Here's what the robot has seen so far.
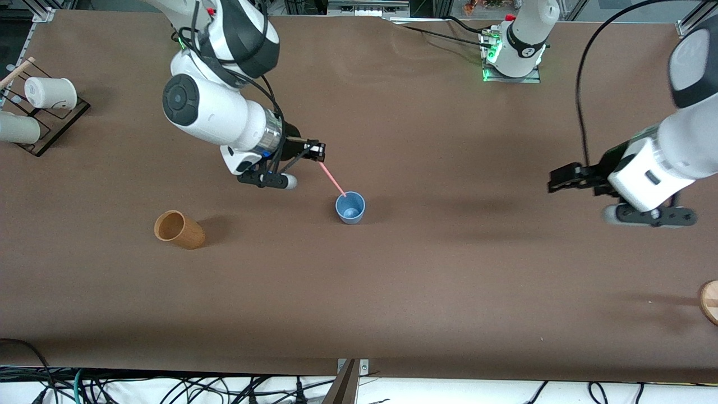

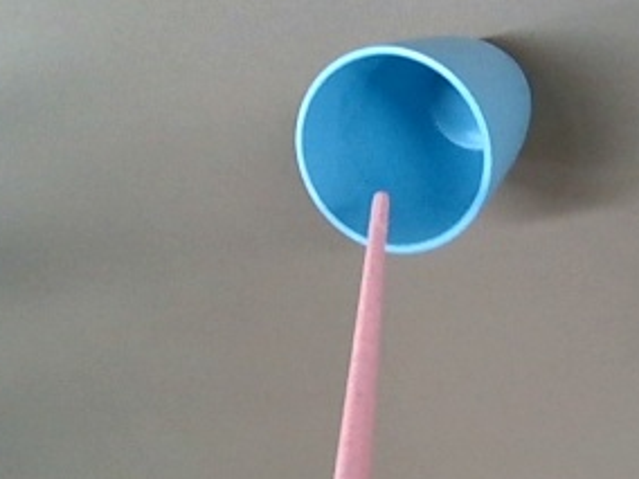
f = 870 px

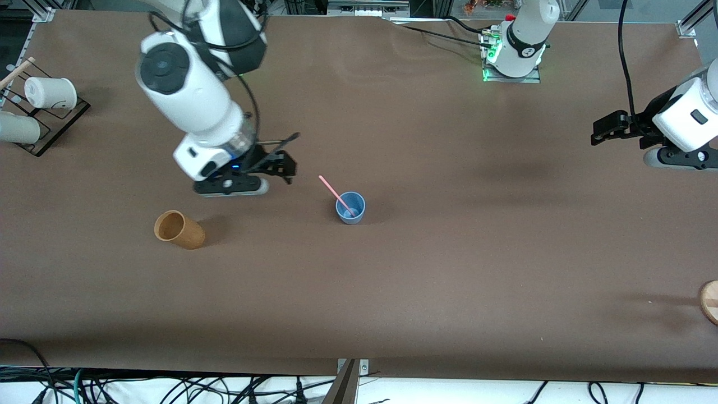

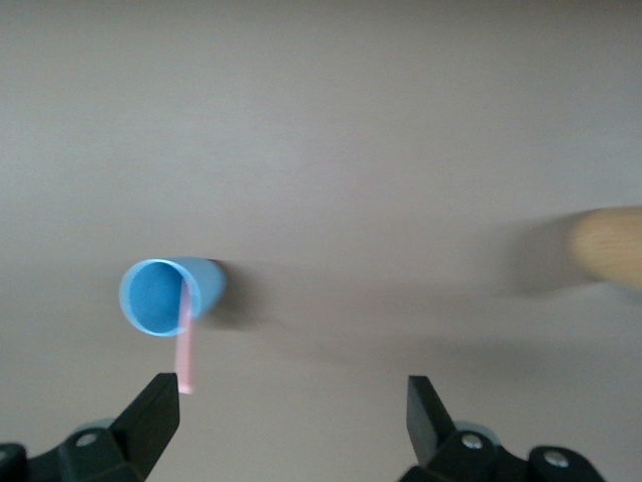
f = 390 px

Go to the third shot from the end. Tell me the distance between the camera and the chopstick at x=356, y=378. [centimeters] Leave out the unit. 21.1
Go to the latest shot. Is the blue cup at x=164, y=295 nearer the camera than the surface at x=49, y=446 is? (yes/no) Yes
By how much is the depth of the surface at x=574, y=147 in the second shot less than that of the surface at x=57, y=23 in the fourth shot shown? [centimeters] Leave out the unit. 9.9
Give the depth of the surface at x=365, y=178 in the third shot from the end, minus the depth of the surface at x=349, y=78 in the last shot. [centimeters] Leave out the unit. -8.6
